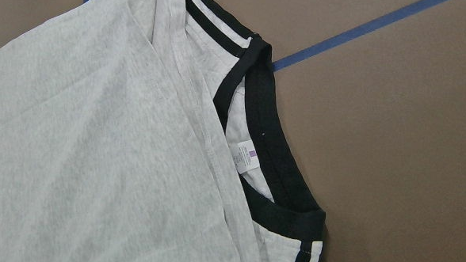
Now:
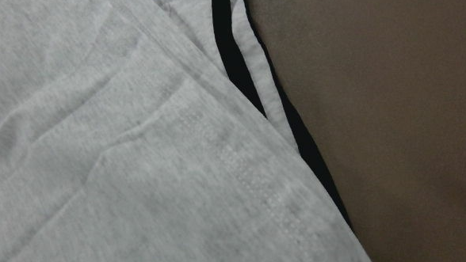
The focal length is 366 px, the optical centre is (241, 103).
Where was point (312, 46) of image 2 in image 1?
out of view
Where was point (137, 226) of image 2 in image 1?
out of view
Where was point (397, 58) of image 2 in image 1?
out of view
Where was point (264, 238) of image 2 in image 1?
out of view
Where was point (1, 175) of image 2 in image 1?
out of view
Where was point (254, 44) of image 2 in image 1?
out of view
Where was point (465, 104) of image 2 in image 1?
out of view
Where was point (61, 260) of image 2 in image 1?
out of view
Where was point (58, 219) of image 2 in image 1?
out of view
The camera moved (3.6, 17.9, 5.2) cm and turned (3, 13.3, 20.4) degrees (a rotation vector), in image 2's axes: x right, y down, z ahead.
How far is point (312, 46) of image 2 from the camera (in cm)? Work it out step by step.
In image 1: out of view, so can't triangulate
Depth by eye: about 19.0 cm
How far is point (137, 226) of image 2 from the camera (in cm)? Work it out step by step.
In image 1: out of view, so can't triangulate
Depth by eye: about 18.6 cm
